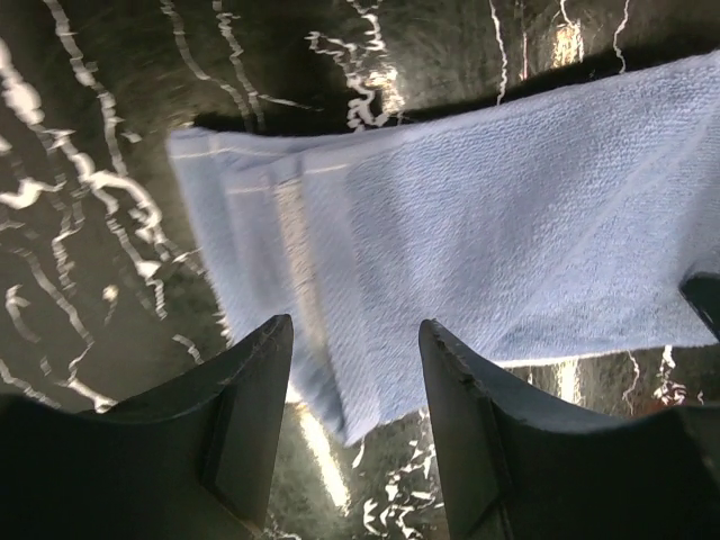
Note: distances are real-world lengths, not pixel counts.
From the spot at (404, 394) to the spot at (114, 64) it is 0.160 m.
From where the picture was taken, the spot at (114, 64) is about 0.145 m away.
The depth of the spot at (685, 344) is 0.200 m.
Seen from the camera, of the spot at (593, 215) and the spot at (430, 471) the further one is the spot at (430, 471).
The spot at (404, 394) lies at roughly 0.181 m from the camera.
